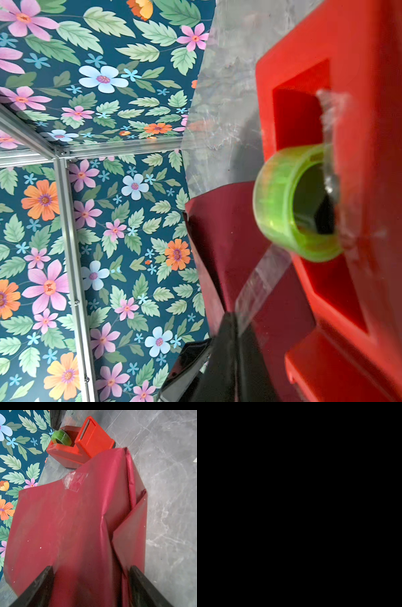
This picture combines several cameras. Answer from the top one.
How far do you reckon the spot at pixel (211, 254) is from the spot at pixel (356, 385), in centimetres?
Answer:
12.3 centimetres.
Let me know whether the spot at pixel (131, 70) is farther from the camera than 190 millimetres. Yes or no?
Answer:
Yes.
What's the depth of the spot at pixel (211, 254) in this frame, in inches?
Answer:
7.6 inches.
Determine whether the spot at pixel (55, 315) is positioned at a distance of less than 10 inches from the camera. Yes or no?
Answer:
No.
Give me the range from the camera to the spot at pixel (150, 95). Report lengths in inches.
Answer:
21.7 inches.
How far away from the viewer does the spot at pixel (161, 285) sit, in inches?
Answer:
32.3 inches.
